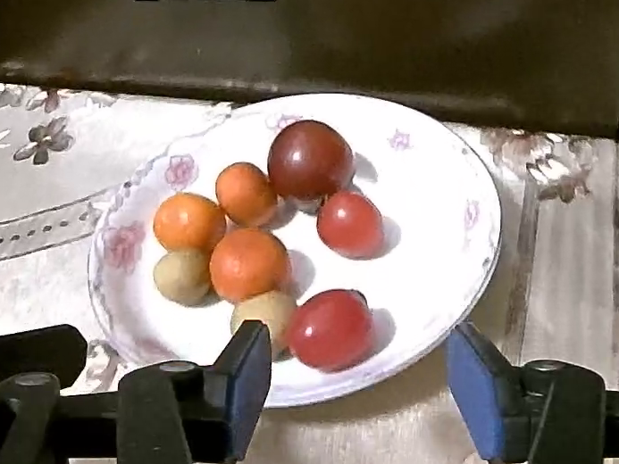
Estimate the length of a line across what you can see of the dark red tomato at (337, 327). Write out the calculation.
Physical span ≈ 3.3 cm
Edges: (290, 348), (370, 314)
Span in the image = √((370 - 290)² + (348 - 314)²) = 87 px
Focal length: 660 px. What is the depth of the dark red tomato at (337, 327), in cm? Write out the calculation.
Depth = focal length × physical span / span in the image = 660 × 3.3 / 87 = 25.0 cm
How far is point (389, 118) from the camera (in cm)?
33.5
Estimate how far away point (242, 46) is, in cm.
37.3
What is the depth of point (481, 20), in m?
0.323
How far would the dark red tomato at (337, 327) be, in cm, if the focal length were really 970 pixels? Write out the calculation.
Depth = focal length × physical span / span in the image = 970 × 3.3 / 87 = 36.8 cm
